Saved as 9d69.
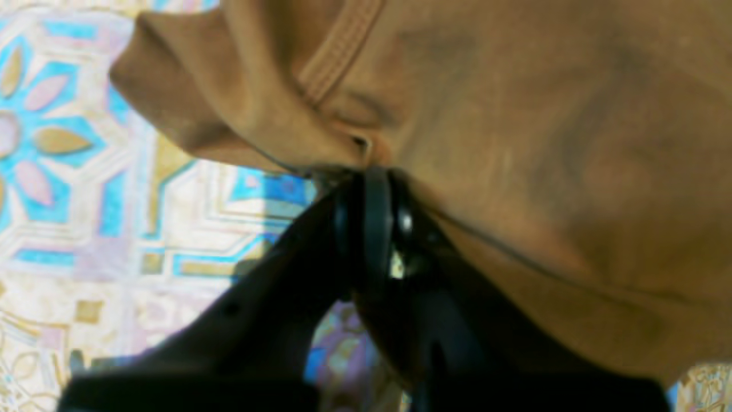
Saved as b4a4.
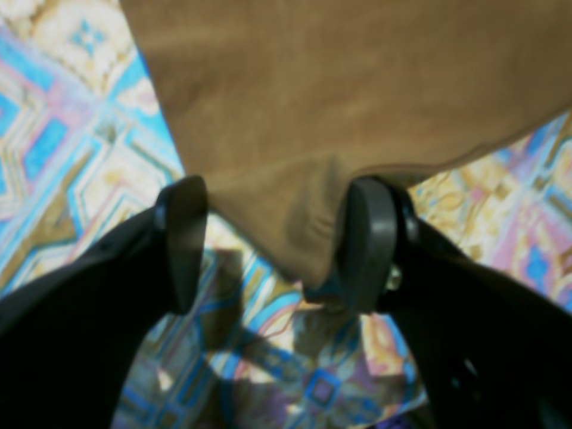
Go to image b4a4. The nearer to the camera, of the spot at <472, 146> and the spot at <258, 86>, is the spot at <258, 86>.
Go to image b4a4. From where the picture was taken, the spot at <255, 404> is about thirteen centimetres away.
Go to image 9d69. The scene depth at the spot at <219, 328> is six centimetres.
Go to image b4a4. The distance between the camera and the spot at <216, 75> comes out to thirteen centimetres.
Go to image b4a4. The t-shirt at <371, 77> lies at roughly fifteen centimetres from the camera.
